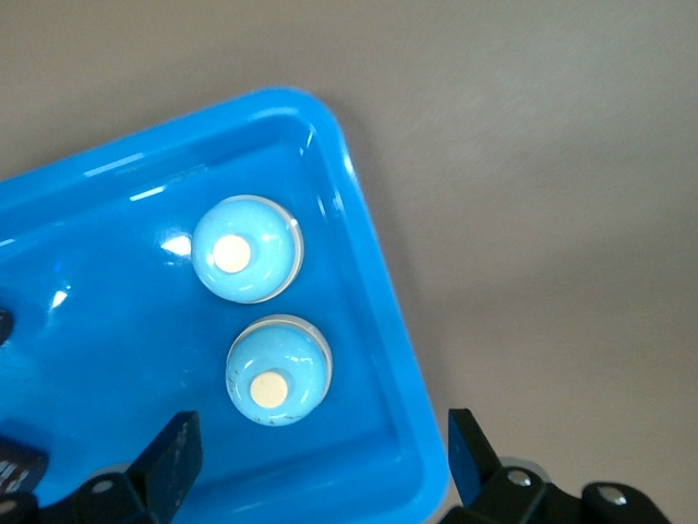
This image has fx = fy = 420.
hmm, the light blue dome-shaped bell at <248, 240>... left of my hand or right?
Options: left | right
left
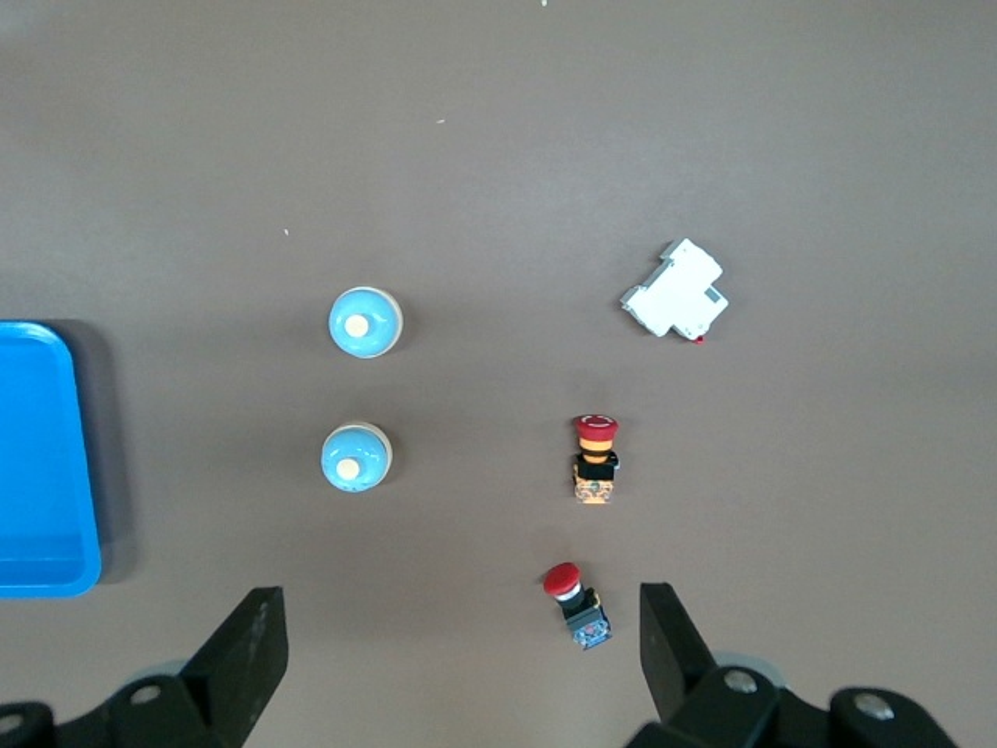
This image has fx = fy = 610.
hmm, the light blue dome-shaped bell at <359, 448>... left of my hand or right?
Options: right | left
left
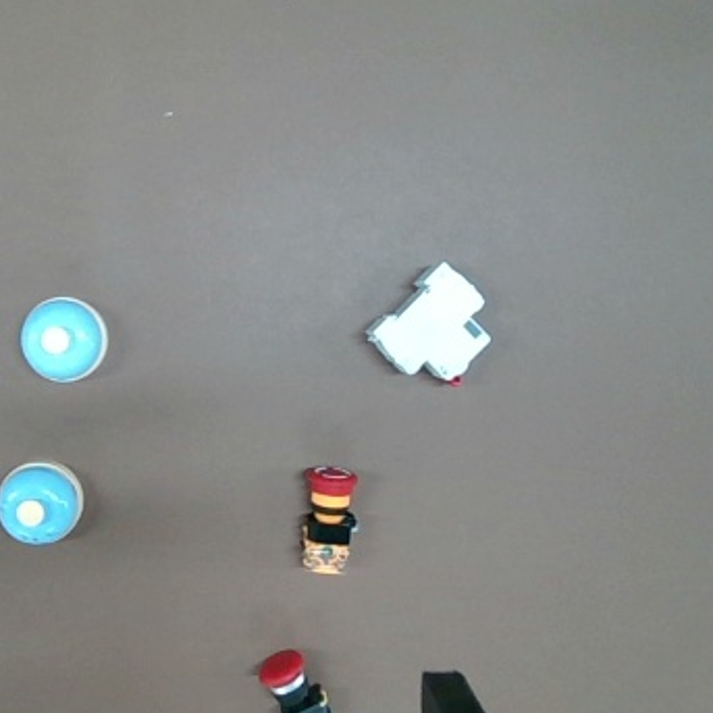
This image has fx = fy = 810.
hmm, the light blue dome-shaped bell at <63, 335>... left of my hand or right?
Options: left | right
left
